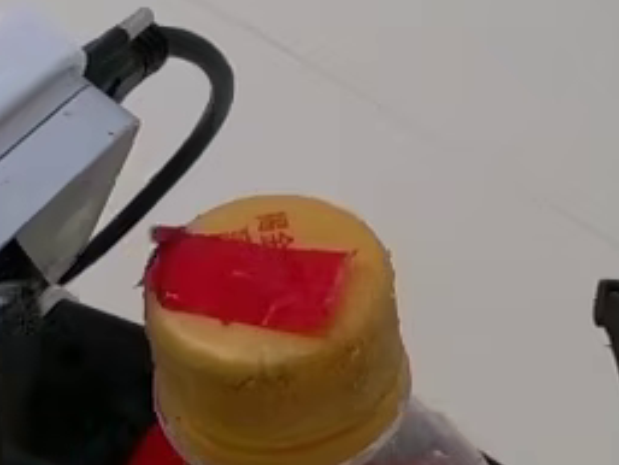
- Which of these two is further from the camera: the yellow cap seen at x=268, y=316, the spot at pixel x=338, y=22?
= spot at pixel x=338, y=22
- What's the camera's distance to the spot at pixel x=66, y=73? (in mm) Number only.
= 136
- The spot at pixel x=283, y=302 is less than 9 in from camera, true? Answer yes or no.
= Yes.
